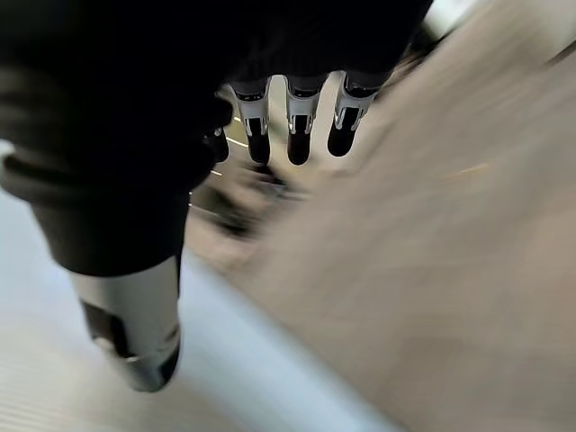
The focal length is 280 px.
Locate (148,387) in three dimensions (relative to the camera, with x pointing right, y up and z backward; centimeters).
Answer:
(-5.0, -6.2, -11.2)

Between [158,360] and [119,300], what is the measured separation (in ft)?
0.130

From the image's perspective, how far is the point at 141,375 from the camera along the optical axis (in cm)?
10.6

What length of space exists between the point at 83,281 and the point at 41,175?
26 mm

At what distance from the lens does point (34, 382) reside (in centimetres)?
18.1

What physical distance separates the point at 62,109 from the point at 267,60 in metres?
0.049

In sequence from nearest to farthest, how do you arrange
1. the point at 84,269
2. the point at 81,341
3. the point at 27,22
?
the point at 27,22, the point at 84,269, the point at 81,341

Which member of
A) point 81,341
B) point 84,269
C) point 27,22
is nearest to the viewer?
point 27,22

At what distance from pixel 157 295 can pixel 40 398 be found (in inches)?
6.41

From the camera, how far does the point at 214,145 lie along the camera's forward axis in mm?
131

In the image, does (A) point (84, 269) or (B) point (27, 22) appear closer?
(B) point (27, 22)

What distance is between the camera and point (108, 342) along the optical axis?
0.300 ft

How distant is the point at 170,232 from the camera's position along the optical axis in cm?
7.1

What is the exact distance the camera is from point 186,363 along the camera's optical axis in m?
0.236

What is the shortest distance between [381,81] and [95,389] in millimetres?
240

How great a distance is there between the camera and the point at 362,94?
142mm

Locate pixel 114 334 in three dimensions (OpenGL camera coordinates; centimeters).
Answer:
(-5.0, -3.3, -8.9)

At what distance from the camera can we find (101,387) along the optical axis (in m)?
0.195

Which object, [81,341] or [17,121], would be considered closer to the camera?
[17,121]

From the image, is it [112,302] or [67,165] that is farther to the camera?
[112,302]

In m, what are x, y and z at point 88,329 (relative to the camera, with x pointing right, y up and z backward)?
(-0.061, -0.033, -0.093)

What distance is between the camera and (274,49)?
0.237 feet

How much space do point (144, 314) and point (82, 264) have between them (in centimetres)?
3.2
